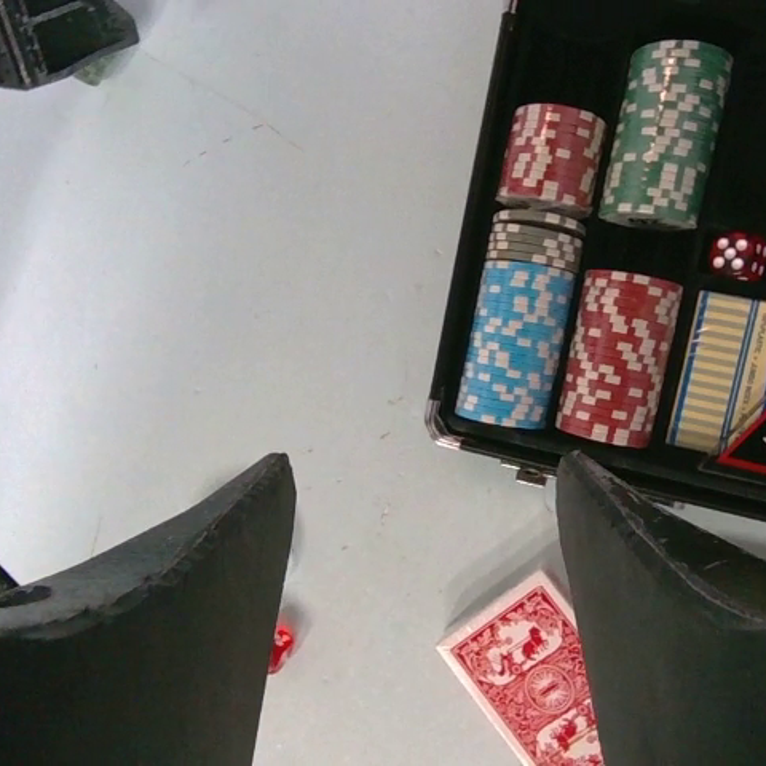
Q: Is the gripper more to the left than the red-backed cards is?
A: yes
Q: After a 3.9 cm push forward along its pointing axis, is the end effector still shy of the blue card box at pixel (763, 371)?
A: yes
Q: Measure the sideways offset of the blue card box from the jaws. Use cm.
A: 13.6 cm to the right
